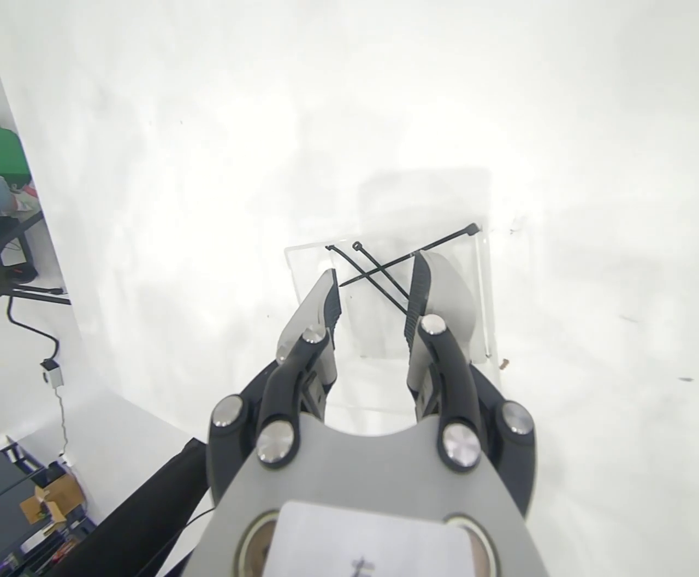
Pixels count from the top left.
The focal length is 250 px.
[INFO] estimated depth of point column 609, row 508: 13.9 cm.
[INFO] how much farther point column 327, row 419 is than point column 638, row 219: 9.8 cm.
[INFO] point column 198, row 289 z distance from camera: 21.5 cm.
